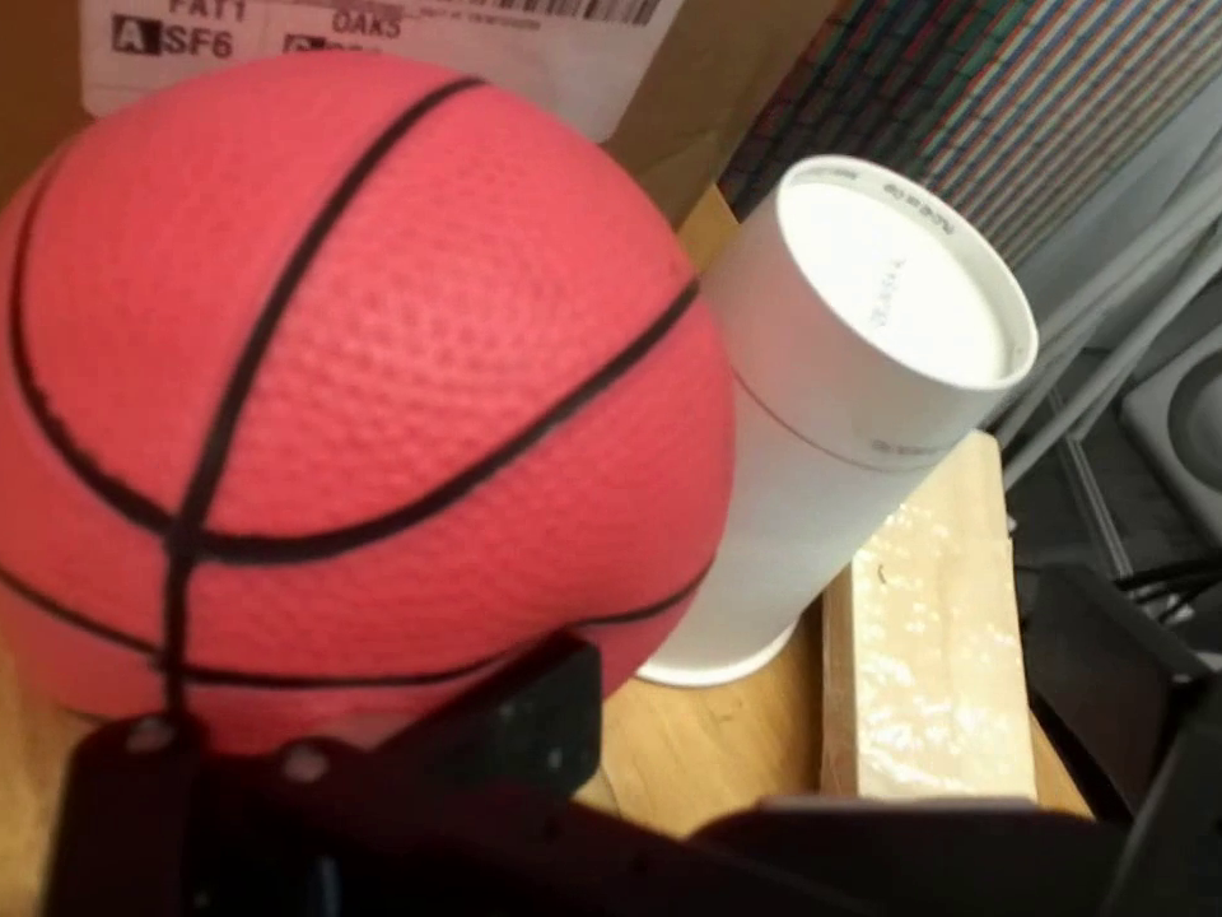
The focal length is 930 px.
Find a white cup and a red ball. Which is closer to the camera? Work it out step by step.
White cup: at (870, 307), depth ≈ 16.8 cm
Red ball: at (332, 403), depth ≈ 9.7 cm
Depths: 9.7 < 16.8
Closer: red ball
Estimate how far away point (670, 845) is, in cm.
8.3
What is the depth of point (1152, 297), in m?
1.547
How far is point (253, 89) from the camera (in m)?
0.109
